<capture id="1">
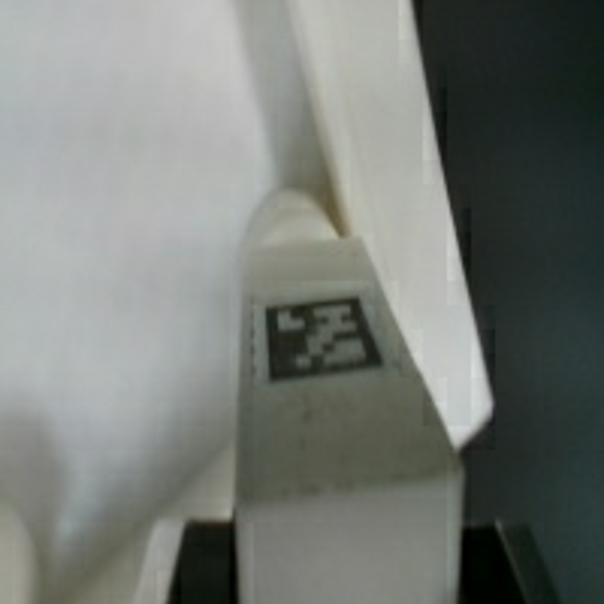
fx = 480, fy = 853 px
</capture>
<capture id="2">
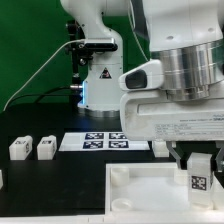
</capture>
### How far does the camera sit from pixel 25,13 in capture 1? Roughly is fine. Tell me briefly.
Roughly 5 inches.

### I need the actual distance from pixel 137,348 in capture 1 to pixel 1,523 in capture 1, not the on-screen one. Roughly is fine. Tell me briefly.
My estimate is 2 inches.

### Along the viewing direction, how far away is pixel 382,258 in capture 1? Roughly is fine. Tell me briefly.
I'd estimate 5 inches.

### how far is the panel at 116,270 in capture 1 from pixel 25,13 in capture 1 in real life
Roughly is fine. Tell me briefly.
~2 inches

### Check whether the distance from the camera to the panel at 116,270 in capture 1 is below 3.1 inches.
nope

